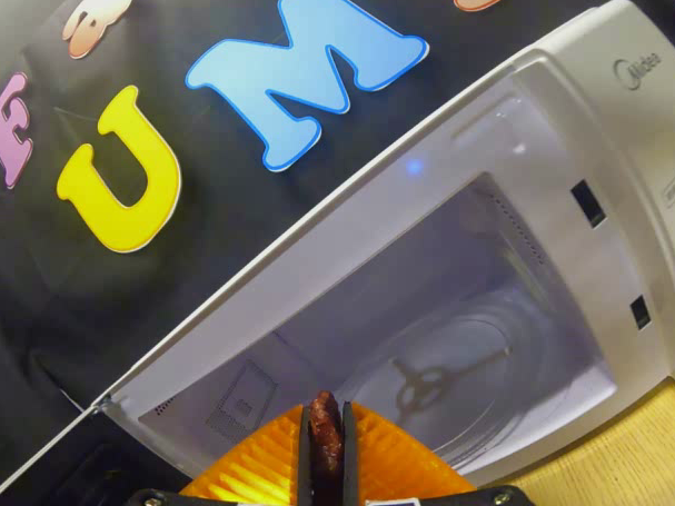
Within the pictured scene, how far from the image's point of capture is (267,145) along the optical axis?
0.55 metres

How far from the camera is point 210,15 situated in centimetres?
52.0

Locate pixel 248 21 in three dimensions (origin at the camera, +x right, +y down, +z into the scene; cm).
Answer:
(-15.5, -47.7, 51.4)

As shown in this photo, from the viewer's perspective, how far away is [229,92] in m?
0.54

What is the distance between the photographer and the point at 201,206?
583mm

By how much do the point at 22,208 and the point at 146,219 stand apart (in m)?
0.42

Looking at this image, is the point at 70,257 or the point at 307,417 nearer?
the point at 307,417

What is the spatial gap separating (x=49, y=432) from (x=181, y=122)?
2.809 ft

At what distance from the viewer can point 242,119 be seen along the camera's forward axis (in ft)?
1.80

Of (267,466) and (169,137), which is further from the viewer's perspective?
(169,137)

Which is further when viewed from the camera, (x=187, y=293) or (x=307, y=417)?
(x=187, y=293)

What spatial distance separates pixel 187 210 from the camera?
1.930ft

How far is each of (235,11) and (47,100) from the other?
530mm

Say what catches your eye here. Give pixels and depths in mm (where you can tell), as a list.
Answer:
- microwave [606, 181]
- orange plate [273, 465]: 87 mm
- glass turntable [434, 387]

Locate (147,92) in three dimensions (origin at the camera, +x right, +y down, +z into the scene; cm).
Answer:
(-35.8, -35.3, 56.3)

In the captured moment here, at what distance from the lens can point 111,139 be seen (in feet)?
1.93

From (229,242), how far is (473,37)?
571mm

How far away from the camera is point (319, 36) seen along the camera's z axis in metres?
0.50
